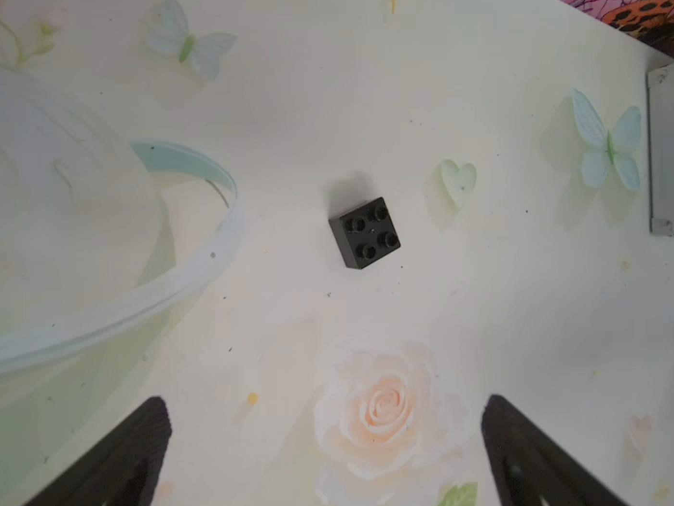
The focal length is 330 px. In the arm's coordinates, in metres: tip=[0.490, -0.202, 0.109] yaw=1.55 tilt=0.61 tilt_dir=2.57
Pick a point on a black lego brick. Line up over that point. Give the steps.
Black lego brick: pixel (364, 233)
Spot straight below the gripper: (269, 330)
Error right in the image ≈ 0.053 m
Error up in the image ≈ 0.054 m
Image right, in the arm's axes = (cos(yaw), sin(yaw)) = (cos(1.55), sin(1.55)) = (0.021, 1.000)
Image up, in the arm's axes = (-sin(yaw), cos(yaw)) = (-1.000, 0.021)
Move = error right * image right + error up * image up = 0.053 * (0.021, 1.000) + 0.054 * (-1.000, 0.021) = (-0.053, 0.054) m
Goal = tip + move = (0.490, -0.202) + (-0.053, 0.054) = (0.437, -0.148) m
Distance to move = sqrt((-0.053)^2 + 0.054^2) = 0.076 m
Lined up before the move (within 0.02 m)? 0.076 >= 0.02, so no
